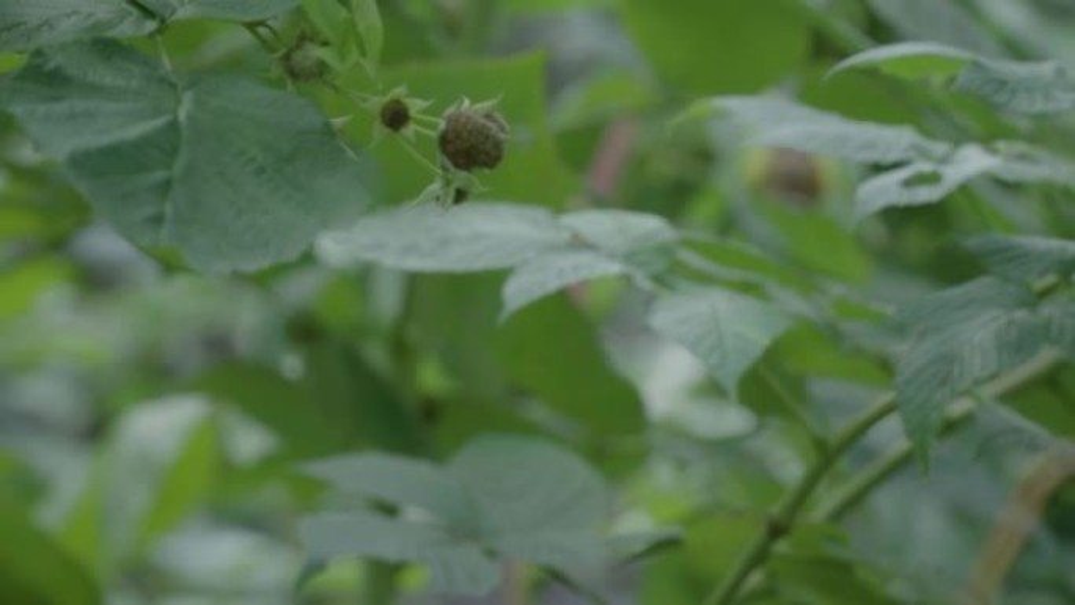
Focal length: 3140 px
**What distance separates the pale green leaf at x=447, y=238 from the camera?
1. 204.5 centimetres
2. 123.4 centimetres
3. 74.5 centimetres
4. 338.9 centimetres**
3

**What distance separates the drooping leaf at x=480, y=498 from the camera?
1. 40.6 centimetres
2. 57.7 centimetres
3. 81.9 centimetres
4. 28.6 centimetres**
3

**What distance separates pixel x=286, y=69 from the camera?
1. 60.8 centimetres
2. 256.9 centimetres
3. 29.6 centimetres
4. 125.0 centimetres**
1

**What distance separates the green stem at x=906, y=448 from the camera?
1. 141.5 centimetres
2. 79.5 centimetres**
2

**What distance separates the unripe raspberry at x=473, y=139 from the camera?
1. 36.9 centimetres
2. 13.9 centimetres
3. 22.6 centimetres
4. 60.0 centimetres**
4

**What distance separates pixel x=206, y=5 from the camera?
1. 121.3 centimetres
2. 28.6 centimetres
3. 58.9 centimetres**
3

